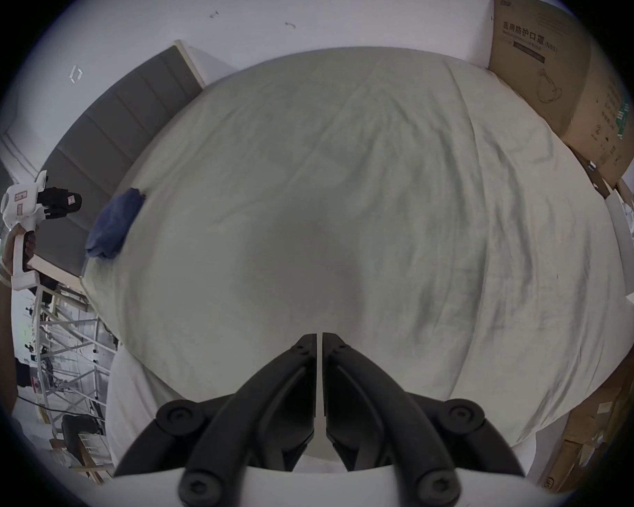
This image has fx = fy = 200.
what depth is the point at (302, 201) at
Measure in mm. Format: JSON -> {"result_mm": 205}
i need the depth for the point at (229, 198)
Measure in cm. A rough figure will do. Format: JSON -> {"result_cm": 23}
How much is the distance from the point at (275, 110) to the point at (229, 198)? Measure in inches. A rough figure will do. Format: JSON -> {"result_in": 9}
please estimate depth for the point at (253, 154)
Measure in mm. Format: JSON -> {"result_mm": 261}
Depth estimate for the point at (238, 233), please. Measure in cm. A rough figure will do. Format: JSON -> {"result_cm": 21}
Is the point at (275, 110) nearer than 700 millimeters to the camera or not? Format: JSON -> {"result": true}
